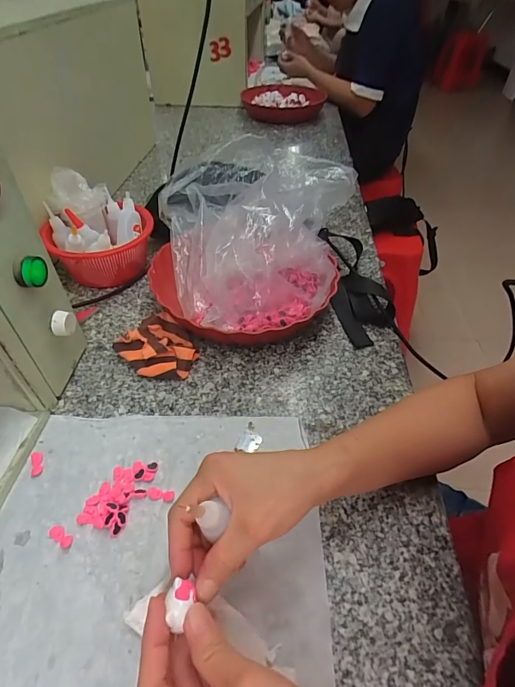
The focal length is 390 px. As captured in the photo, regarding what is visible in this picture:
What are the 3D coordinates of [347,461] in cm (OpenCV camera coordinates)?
(6.5, 8.5, 28.1)

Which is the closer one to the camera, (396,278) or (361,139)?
(396,278)

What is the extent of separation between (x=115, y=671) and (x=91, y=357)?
0.31m

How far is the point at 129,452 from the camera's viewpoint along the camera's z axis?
382mm

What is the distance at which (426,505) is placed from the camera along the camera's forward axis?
34.8 centimetres

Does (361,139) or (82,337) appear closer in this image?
(82,337)

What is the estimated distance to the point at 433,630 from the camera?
0.934 ft

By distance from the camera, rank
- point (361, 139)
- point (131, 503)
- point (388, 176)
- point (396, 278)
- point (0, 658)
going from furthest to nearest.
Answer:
1. point (388, 176)
2. point (361, 139)
3. point (396, 278)
4. point (131, 503)
5. point (0, 658)

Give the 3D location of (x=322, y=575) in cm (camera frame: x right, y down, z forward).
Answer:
(5.2, 18.5, 30.9)

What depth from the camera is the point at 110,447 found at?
0.39 metres

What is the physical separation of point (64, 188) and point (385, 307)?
0.49 m

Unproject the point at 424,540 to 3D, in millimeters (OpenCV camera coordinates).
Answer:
(141, 167, 328)

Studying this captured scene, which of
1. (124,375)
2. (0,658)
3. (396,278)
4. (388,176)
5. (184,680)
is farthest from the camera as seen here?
(388,176)

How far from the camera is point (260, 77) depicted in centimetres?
143.0

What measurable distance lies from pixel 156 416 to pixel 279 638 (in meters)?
0.23

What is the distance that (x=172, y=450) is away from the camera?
0.38 metres

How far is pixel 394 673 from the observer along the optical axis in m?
0.27

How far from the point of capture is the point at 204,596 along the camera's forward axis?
0.781 ft

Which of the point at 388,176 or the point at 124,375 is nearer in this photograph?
the point at 124,375

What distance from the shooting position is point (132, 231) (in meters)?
0.57

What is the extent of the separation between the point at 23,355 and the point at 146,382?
0.13 m

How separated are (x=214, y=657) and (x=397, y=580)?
0.17 meters

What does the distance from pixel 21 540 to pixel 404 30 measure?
144.7 centimetres
